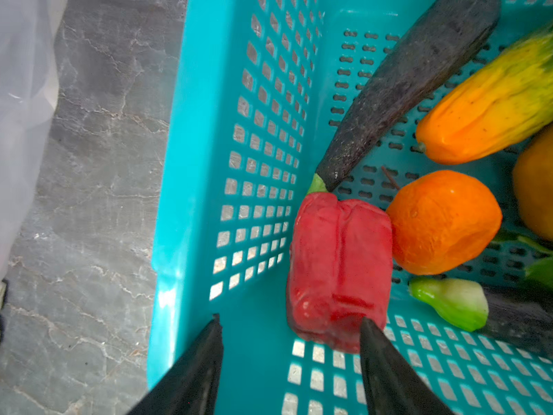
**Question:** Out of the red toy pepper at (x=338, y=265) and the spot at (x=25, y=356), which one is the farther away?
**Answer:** spot at (x=25, y=356)

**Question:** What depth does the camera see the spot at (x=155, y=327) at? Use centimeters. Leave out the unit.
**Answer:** 8.9

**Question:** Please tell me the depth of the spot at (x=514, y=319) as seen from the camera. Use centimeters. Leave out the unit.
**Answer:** 12.9

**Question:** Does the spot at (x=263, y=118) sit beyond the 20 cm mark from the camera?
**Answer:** no

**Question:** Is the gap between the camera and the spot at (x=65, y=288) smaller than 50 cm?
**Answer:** yes

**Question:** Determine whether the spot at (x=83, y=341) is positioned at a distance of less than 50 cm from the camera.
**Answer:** yes

